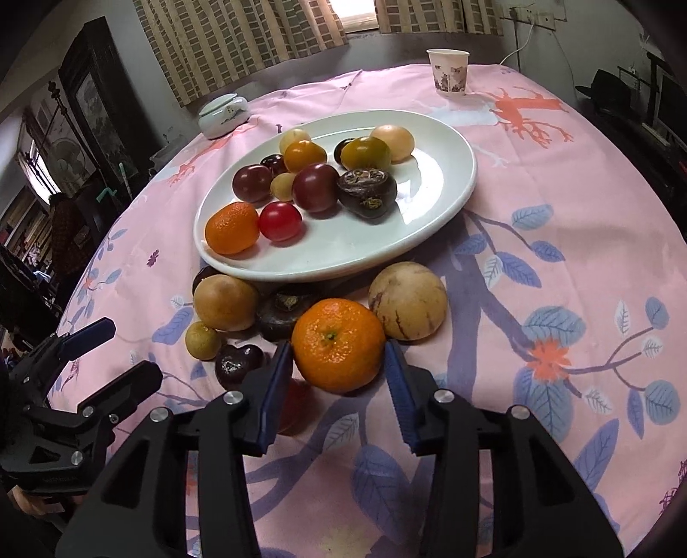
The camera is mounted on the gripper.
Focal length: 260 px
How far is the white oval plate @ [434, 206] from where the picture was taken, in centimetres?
17.9 cm
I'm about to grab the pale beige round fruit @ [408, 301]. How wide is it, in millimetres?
36 mm
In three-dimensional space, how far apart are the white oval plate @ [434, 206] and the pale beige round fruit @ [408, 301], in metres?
0.094 m
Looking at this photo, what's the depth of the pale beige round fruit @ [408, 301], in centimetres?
12.0 cm
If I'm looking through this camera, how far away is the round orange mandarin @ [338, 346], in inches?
4.4 in
